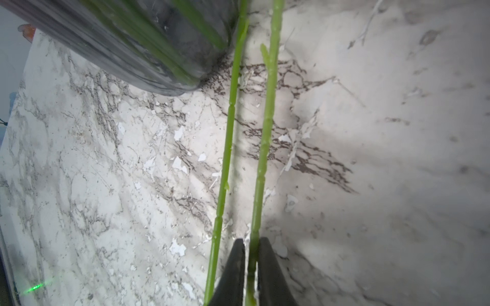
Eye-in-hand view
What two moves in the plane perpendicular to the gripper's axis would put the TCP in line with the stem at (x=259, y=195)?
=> right by 7 mm, up by 22 mm
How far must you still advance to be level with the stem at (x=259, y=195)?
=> 16 mm
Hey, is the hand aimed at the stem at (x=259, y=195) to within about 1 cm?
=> no
